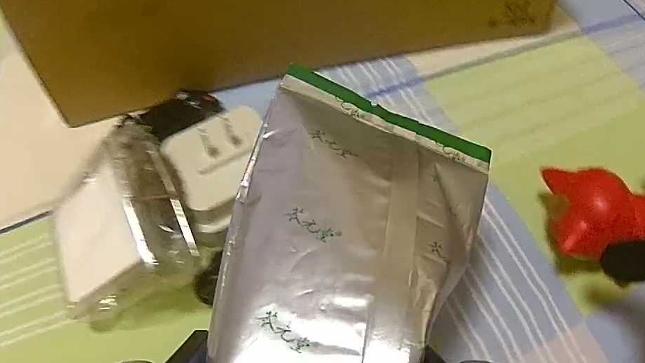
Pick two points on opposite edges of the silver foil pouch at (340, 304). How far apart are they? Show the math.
Physical size ≈ 5.4 cm
Opposite edges: (224, 264), (426, 334)
Size in the image = √((426 - 224)² + (334 - 264)²) = 214 px
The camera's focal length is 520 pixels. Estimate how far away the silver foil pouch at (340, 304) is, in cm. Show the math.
Depth = focal length × physical size / size in the image = 520 × 5.4 / 214 = 13.1 cm
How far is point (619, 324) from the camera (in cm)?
21.5
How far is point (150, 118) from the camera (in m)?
0.279
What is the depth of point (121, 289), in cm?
21.7
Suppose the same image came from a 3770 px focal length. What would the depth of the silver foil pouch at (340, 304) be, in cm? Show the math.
Depth = focal length × physical size / size in the image = 3770 × 5.4 / 214 = 95.1 cm
